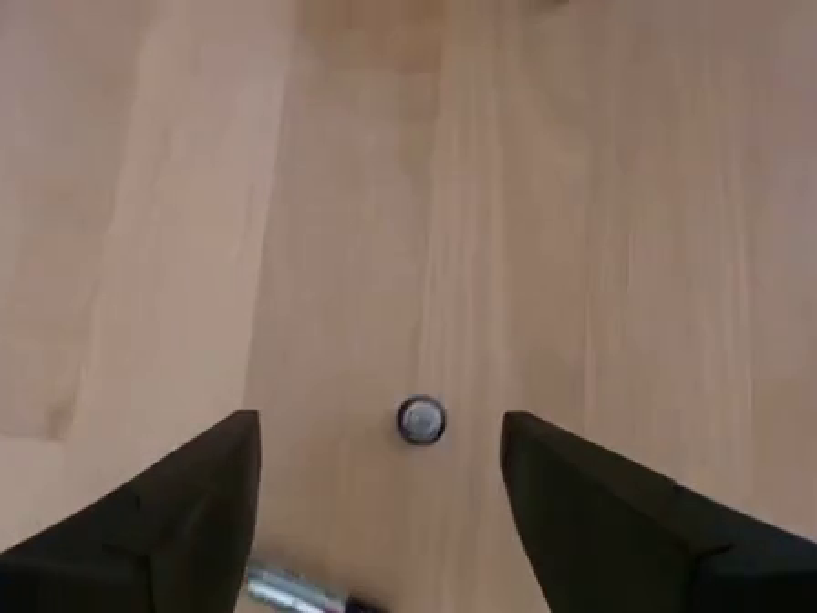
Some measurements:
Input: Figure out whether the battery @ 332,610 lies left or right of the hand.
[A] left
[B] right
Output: A
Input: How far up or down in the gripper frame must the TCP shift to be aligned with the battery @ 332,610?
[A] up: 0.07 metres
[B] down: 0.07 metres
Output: B
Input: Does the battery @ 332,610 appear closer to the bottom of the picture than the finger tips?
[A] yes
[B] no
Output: A
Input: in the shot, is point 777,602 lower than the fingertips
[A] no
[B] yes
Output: B
